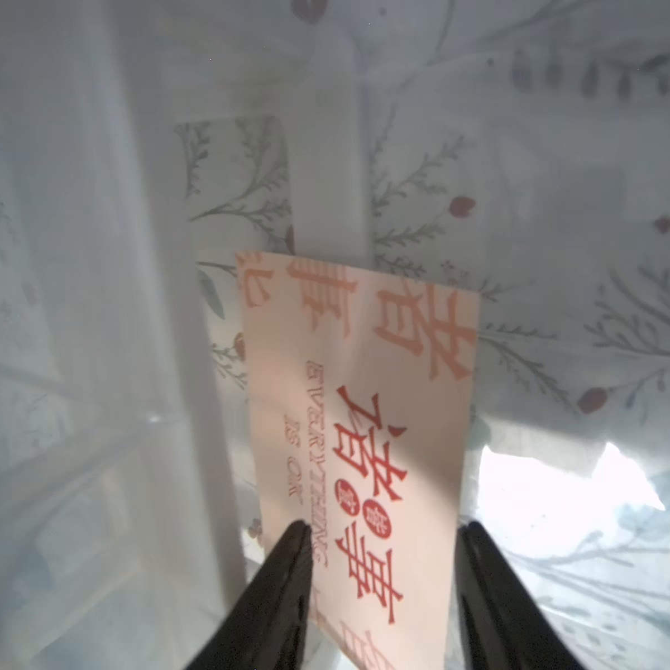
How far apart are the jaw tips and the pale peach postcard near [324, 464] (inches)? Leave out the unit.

1.2

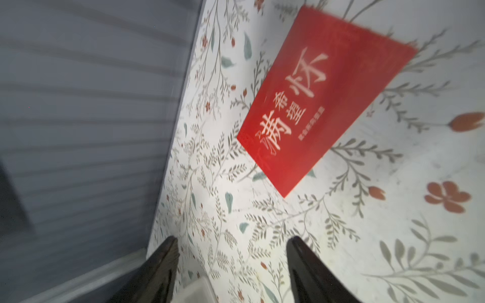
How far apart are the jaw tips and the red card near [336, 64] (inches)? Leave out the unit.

5.4

